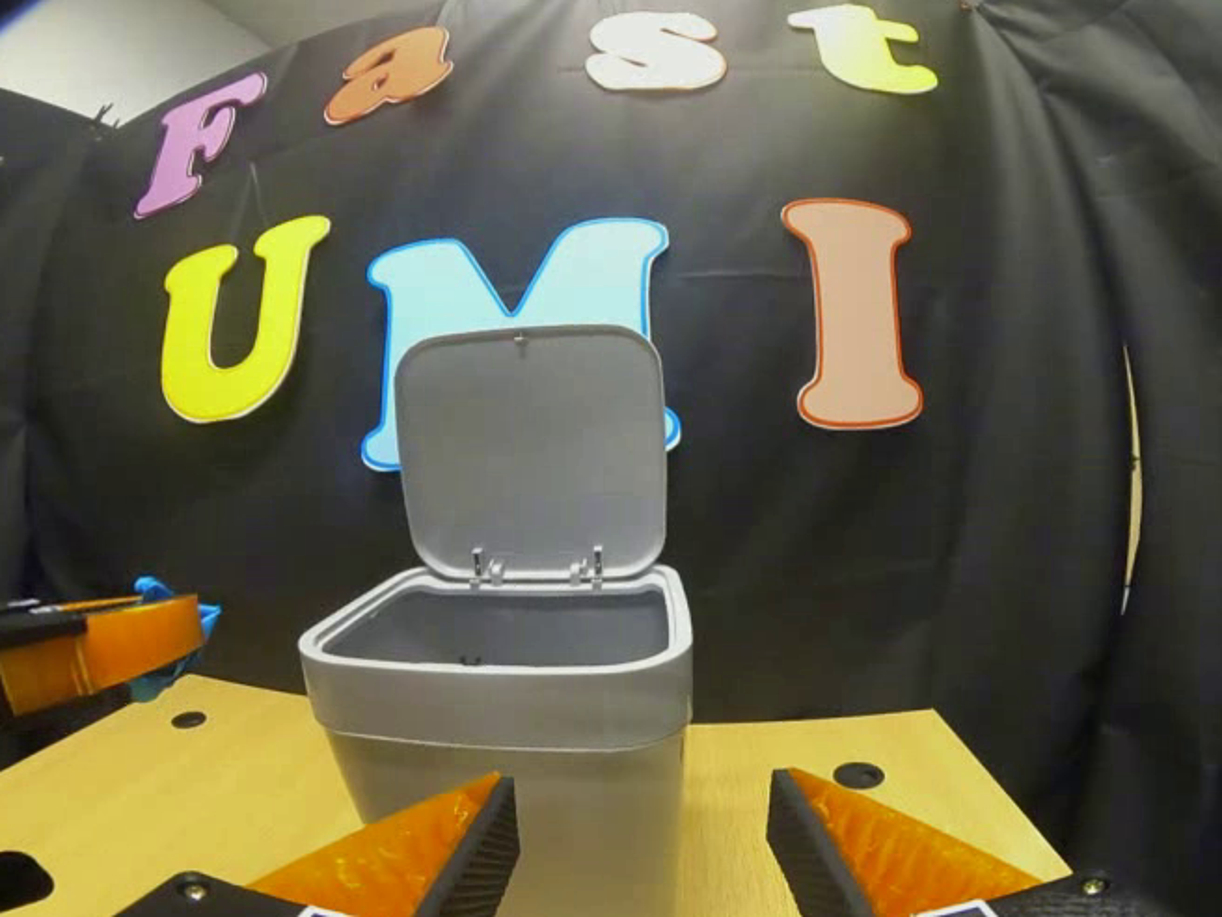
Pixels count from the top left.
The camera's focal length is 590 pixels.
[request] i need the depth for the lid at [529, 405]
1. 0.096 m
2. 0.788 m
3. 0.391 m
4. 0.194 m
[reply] 3
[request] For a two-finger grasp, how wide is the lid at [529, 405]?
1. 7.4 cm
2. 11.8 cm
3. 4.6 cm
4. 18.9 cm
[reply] 4
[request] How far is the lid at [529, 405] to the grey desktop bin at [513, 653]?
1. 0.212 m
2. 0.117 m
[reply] 1
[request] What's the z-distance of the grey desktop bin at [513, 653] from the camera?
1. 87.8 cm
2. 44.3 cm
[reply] 2
